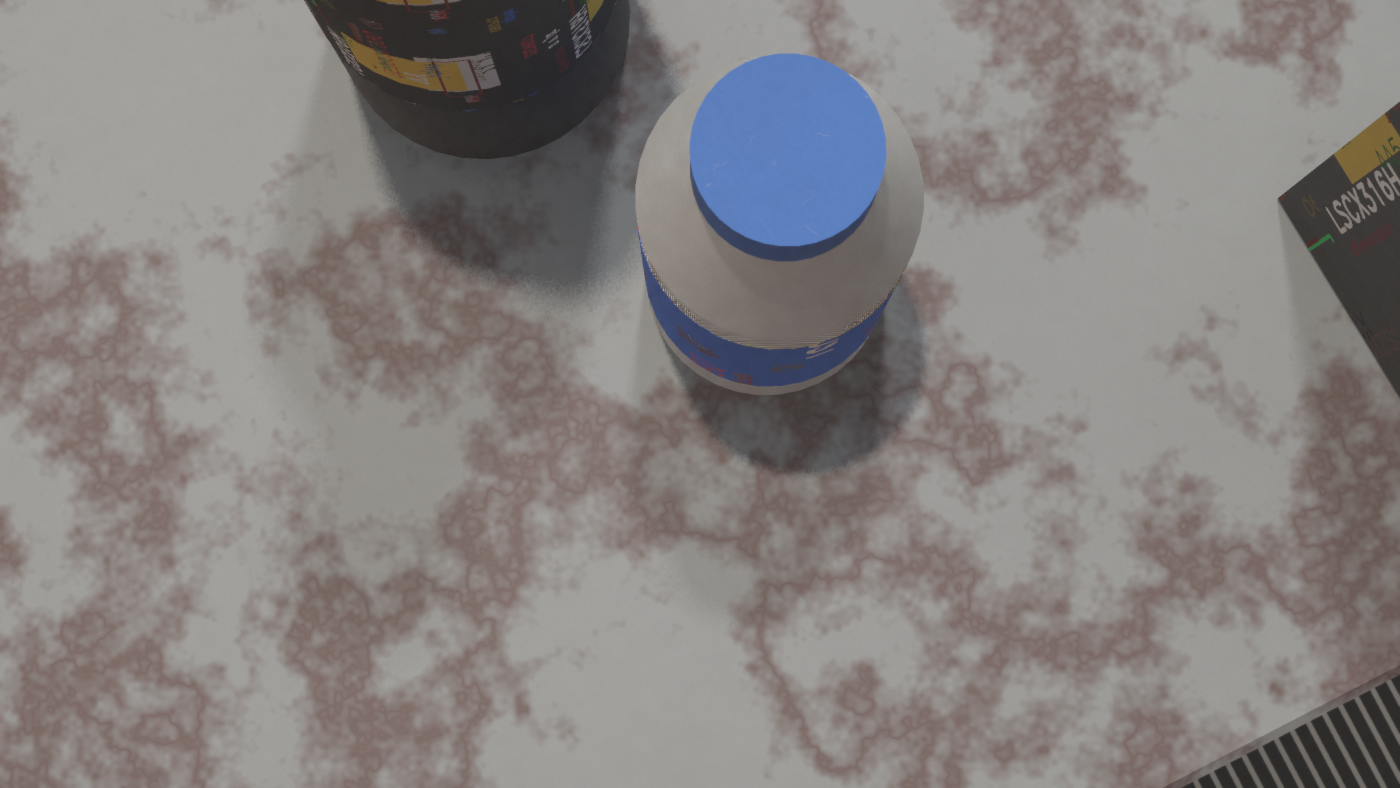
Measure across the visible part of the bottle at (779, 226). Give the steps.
Physical size ≈ 4.8 cm
Opposite edges: (643, 152), (894, 289)
Size in pixels = √((894 − 643)² + (289 − 152)²) = 286 px
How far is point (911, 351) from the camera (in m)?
0.447
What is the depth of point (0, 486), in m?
0.443
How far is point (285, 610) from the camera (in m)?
0.440
